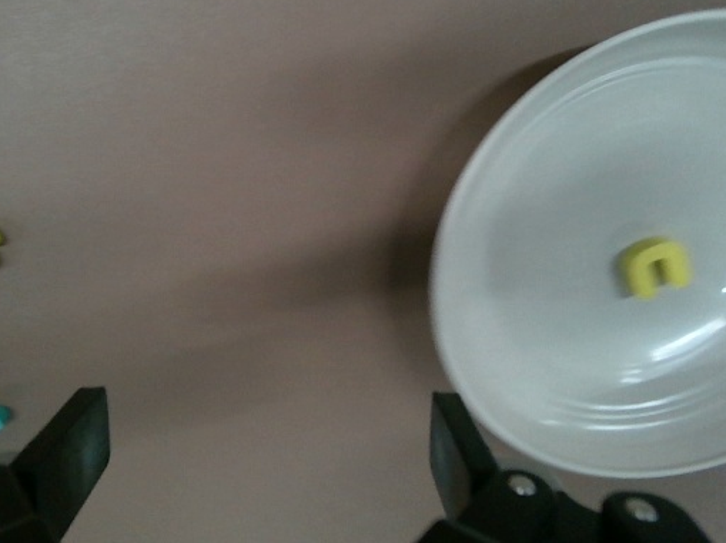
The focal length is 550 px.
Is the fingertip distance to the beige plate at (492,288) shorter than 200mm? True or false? True.
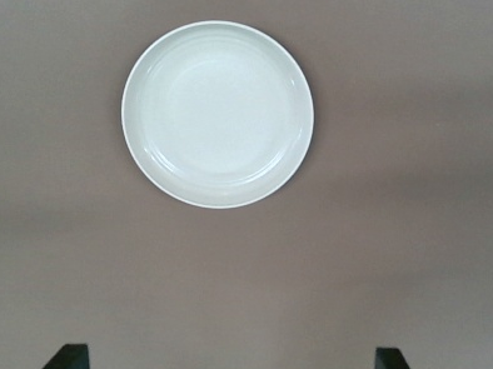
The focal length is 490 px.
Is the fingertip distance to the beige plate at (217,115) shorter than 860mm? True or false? True.
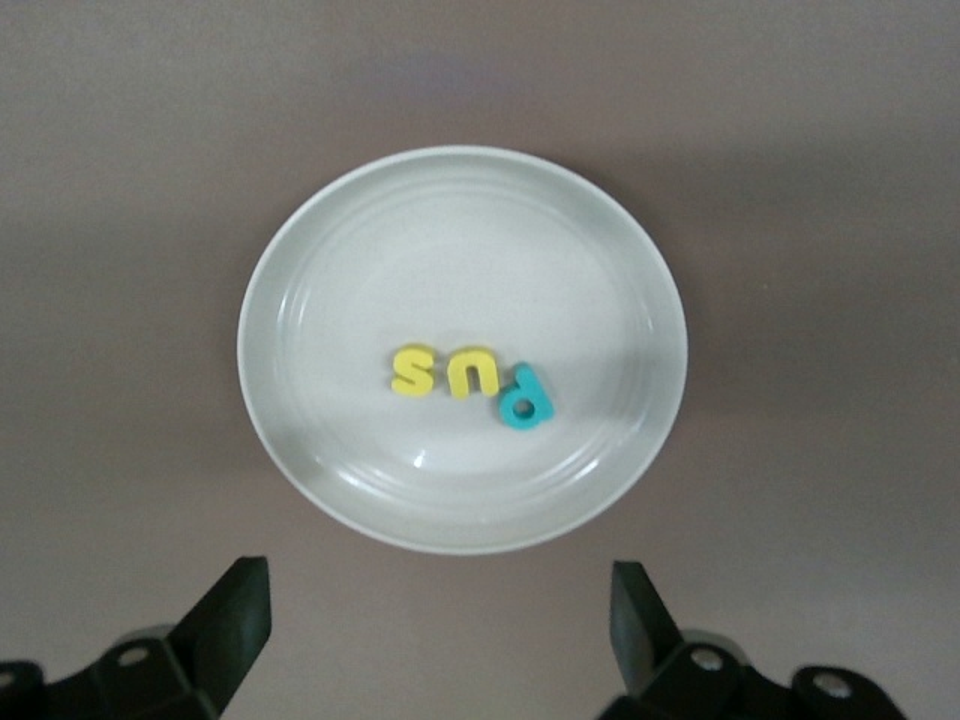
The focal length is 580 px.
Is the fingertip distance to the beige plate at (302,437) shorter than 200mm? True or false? True.
